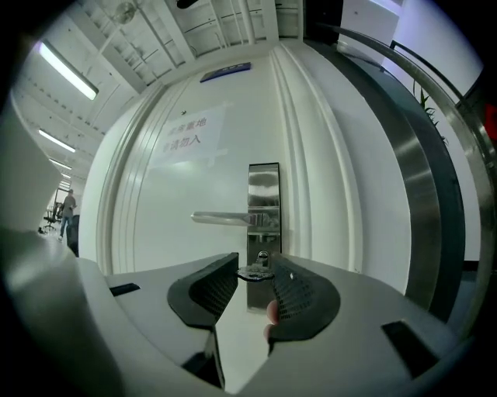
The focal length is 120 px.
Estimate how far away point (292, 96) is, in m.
0.254
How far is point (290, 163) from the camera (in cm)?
22.1
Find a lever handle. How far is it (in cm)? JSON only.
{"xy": [216, 218], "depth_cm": 19.0}
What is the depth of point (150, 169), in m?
0.357
